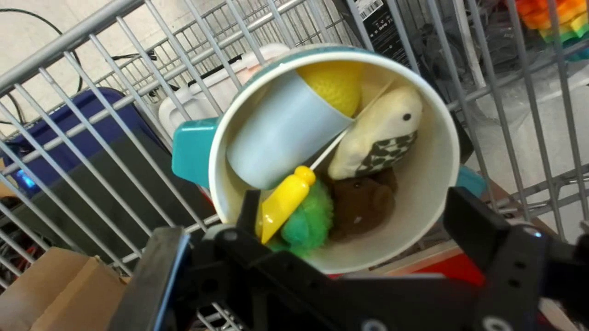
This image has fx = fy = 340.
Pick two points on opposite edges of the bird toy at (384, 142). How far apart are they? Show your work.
Actual size ≈ 3.3 cm
Edge pixels: (355, 120), (403, 156)
Apparent size = √((403 - 355)² + (156 - 120)²) = 60 px
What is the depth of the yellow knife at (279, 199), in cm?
17.6
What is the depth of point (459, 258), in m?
0.25
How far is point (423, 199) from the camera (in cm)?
19.5
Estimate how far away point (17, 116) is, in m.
0.97
